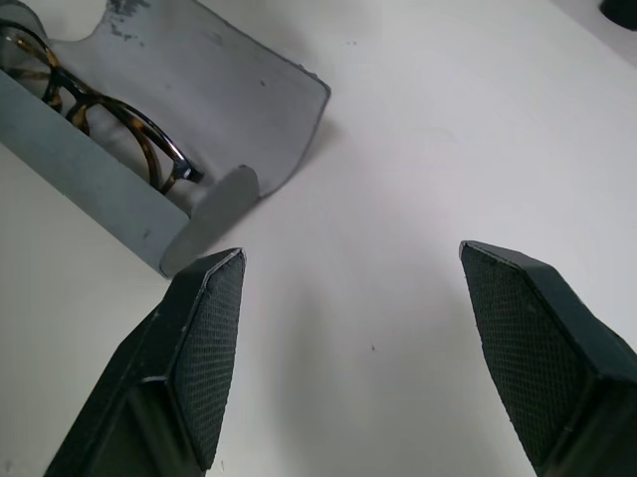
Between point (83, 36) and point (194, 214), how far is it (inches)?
6.4 inches

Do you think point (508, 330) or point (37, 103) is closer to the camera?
point (508, 330)

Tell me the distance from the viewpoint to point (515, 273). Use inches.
2.9 inches

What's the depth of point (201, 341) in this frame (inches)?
2.7 inches

